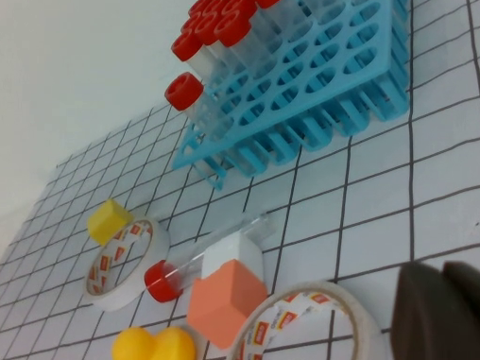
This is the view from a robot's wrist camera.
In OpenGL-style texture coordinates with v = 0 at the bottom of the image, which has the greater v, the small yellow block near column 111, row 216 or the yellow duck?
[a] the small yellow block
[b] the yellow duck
[a] the small yellow block
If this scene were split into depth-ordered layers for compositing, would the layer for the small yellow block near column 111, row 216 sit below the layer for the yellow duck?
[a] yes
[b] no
[a] yes
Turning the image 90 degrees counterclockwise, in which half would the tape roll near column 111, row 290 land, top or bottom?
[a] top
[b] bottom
[b] bottom
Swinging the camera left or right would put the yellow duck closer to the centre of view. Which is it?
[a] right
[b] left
[b] left
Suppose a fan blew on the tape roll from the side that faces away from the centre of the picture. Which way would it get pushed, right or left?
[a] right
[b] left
[a] right
